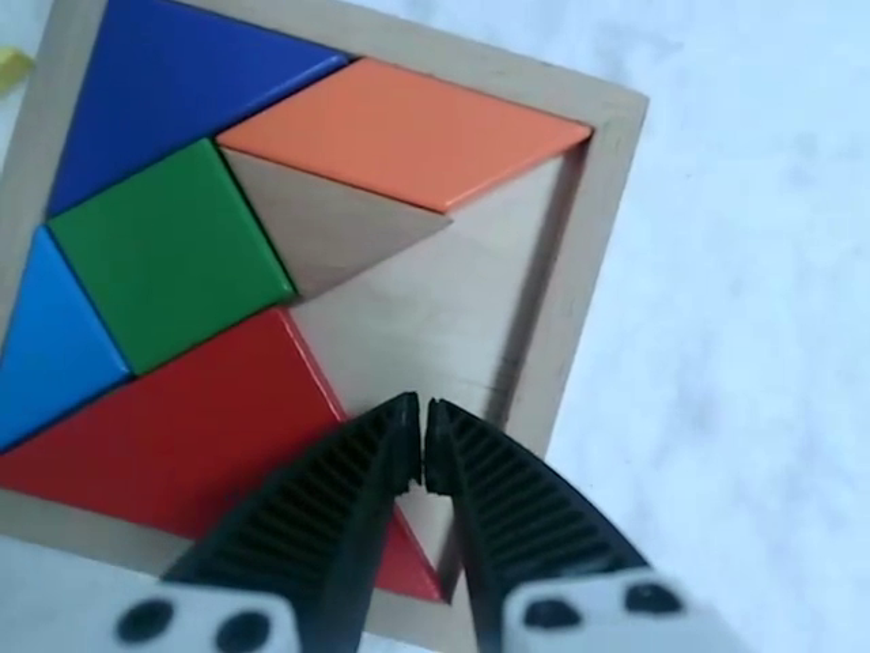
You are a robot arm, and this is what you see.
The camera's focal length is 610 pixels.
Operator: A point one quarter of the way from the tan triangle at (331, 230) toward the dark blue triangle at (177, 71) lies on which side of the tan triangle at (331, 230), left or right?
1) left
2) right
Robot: 1
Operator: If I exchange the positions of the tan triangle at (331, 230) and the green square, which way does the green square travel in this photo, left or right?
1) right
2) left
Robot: 1
